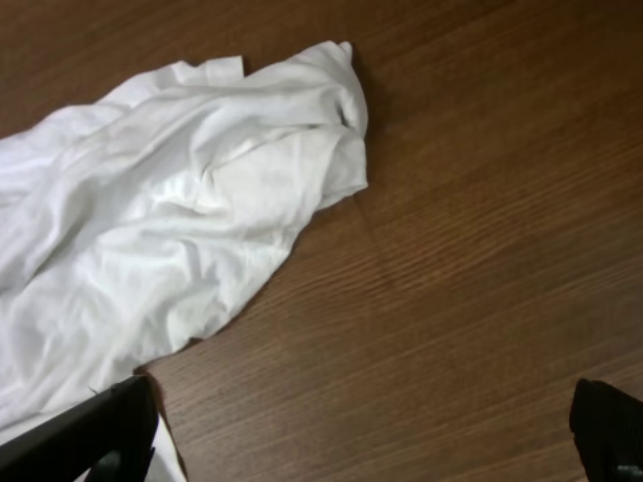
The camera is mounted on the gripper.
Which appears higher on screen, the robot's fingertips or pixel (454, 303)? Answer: pixel (454, 303)
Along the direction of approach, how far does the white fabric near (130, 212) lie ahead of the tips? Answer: 205 millimetres
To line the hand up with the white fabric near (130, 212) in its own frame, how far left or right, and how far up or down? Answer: left by 168 millimetres / down by 35 millimetres
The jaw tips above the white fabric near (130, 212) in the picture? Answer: no
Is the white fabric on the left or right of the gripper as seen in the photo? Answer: left
